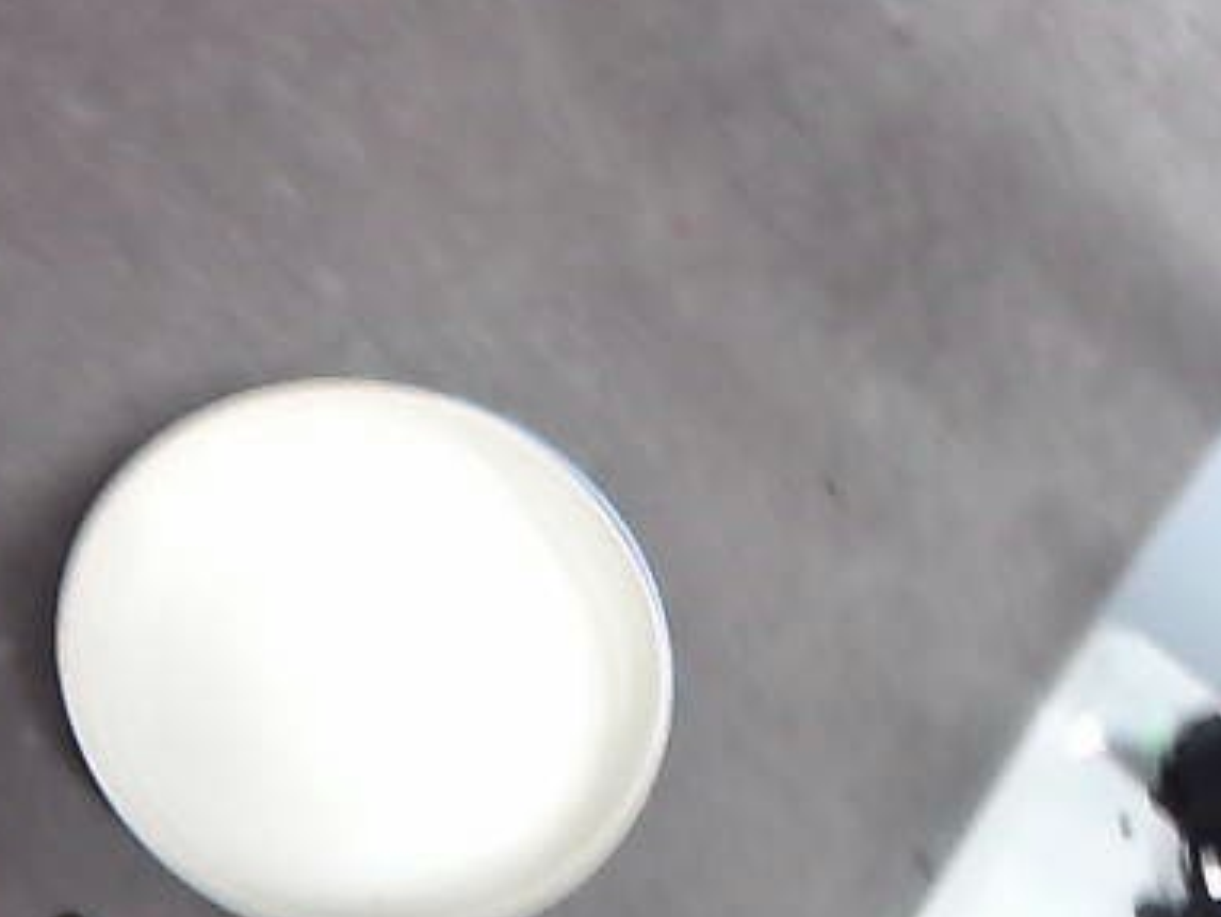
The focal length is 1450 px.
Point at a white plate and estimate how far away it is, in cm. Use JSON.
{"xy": [369, 637], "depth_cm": 50.4}
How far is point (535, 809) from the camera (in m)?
0.498
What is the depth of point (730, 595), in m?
0.570
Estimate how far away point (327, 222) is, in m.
0.571
